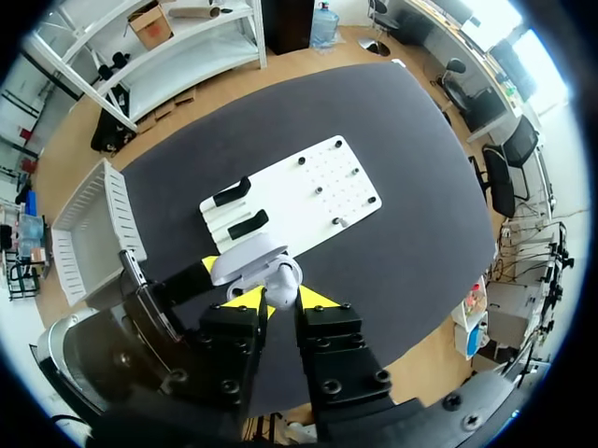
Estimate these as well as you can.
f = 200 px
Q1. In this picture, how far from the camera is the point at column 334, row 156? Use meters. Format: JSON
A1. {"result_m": 0.343}

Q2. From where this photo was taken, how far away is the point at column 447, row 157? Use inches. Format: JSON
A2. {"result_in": 14.2}

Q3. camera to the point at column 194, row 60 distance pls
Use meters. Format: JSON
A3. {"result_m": 1.045}

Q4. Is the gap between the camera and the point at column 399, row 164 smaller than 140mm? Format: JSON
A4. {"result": false}

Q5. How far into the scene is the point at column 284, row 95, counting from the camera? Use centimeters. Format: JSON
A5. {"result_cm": 36.3}

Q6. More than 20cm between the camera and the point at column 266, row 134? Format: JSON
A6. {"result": true}

